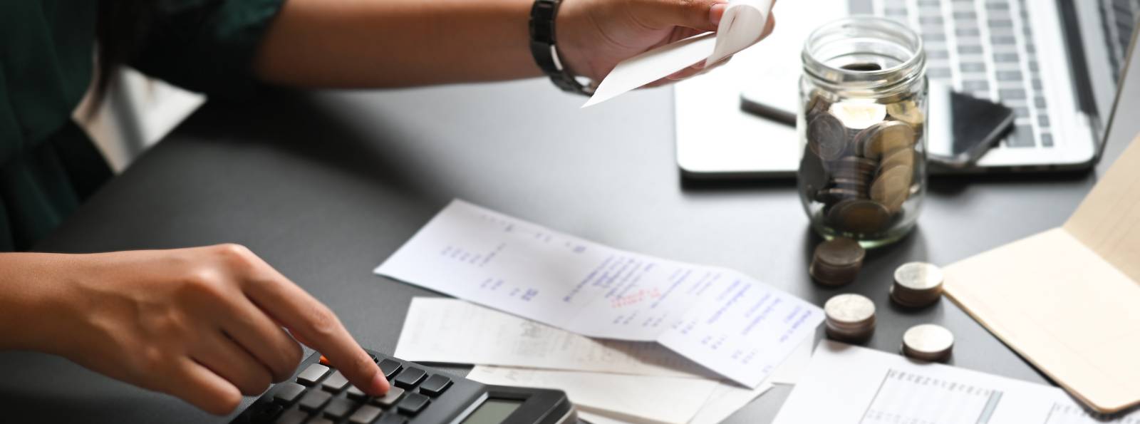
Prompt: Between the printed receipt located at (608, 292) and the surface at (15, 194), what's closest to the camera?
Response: The printed receipt located at (608, 292).

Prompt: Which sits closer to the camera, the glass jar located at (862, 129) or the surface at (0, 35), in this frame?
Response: The glass jar located at (862, 129).

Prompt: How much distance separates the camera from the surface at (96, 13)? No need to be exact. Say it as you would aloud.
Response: One thousand sixty-four millimetres.

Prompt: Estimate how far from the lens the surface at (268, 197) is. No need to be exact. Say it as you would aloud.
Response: Nine hundred seventy-eight millimetres.

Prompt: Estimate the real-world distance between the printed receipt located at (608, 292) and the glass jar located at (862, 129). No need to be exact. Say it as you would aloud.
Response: One hundred fifty-eight millimetres.

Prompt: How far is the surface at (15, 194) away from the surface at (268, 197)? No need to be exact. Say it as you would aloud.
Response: One hundred eighty-eight millimetres.

